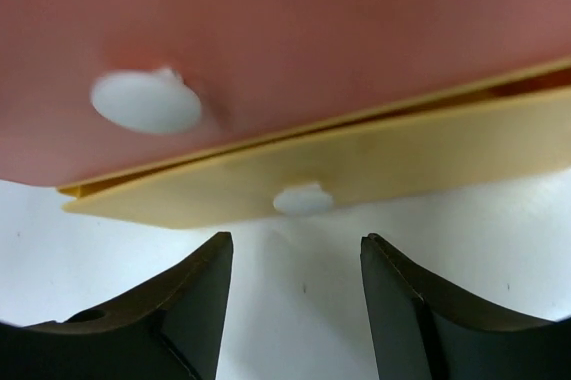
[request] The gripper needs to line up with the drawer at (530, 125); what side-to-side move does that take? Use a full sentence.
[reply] Centering the tool tip on the drawer at (530, 125) calls for a sideways translation of 2.5 inches to the right.
